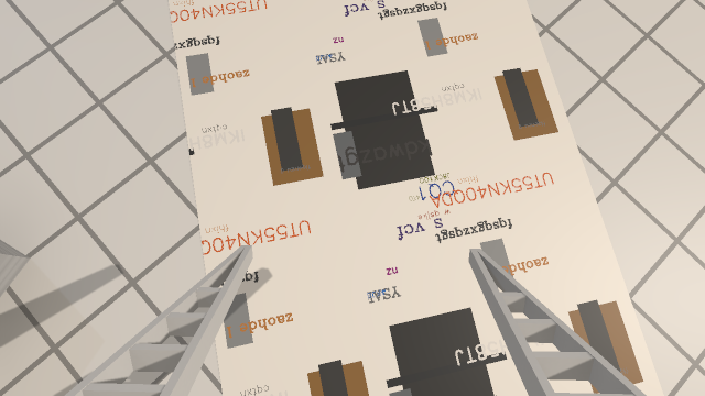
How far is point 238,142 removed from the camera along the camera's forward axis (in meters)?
0.235

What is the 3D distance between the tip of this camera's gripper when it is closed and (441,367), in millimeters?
103

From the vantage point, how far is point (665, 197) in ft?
0.795

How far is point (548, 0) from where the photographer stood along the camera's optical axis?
268 mm

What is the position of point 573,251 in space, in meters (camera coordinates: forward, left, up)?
(0.232, -0.117, -0.028)

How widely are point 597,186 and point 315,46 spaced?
0.176 meters

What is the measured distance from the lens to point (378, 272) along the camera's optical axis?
0.223 metres

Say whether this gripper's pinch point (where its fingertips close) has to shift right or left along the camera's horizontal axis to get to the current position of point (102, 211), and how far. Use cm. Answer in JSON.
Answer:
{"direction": "left", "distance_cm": 12.9}

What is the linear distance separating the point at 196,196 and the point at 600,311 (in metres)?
0.216

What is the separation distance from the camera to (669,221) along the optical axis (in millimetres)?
239

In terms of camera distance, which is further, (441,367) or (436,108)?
(436,108)

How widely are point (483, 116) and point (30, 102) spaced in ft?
0.807

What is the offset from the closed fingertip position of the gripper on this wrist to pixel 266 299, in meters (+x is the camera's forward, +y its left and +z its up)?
(0.072, 0.045, -0.032)

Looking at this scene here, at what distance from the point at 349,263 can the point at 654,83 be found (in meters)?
0.210

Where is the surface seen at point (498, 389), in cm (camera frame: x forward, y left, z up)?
(21.3, -7.1, -9.3)

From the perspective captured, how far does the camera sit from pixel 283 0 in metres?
0.257

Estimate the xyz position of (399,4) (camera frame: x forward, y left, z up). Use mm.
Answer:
(261, -28, 115)

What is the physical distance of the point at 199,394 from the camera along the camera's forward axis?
0.205 metres

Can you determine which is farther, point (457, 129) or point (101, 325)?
point (457, 129)

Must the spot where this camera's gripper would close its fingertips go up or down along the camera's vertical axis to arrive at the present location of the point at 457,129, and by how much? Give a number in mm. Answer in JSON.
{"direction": "up", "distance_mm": 57}

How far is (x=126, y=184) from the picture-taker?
227 mm

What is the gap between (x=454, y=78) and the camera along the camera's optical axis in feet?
0.826

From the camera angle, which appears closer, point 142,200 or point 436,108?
point 142,200

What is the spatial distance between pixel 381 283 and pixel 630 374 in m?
0.132

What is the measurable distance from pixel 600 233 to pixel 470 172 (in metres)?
0.076
